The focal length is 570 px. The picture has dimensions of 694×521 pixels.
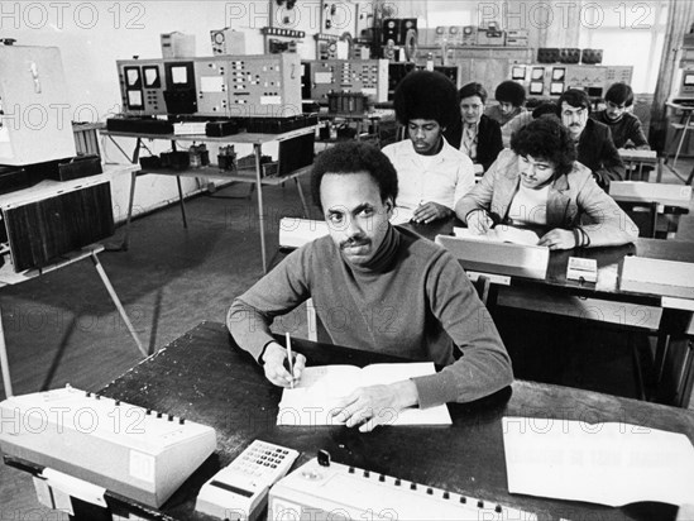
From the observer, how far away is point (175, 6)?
5369mm

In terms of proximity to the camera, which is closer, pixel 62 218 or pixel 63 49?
pixel 62 218

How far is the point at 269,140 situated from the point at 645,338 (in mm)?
2434

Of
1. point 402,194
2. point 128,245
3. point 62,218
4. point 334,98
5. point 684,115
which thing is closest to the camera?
point 62,218

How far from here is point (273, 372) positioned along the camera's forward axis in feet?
3.90

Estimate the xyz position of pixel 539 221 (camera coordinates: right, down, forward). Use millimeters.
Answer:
(831, -167, 2446)

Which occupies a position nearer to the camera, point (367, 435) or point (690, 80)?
point (367, 435)

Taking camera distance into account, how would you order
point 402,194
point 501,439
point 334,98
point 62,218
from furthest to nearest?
1. point 334,98
2. point 402,194
3. point 62,218
4. point 501,439

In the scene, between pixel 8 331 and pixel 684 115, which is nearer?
pixel 8 331

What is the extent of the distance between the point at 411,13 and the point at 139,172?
678 centimetres

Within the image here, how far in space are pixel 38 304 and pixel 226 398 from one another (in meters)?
2.66

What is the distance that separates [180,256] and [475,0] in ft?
23.4

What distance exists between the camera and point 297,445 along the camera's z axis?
0.99m

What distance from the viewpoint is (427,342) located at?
4.62 feet

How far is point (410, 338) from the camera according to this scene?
4.54 feet

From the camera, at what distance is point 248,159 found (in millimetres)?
4225

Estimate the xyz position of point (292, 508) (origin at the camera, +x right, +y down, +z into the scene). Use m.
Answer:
(-0.07, 0.33, 0.74)

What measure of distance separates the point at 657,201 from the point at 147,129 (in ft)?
10.7

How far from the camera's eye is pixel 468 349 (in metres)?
1.21

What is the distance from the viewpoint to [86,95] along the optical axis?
15.0ft

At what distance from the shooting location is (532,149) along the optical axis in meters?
2.20

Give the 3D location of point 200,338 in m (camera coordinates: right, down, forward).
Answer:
(-0.36, 0.19, 1.41)

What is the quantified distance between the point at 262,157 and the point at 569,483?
3.42m
